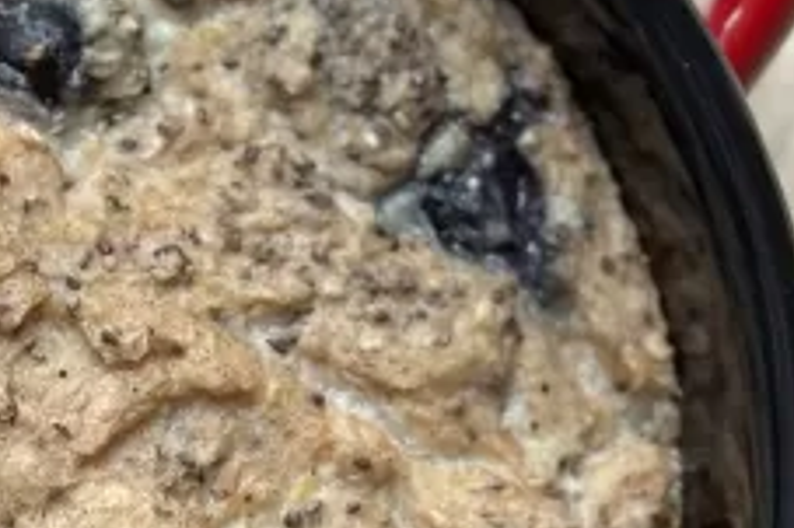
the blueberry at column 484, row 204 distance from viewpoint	247 mm.
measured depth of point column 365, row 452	238 mm.
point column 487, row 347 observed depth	242 mm.
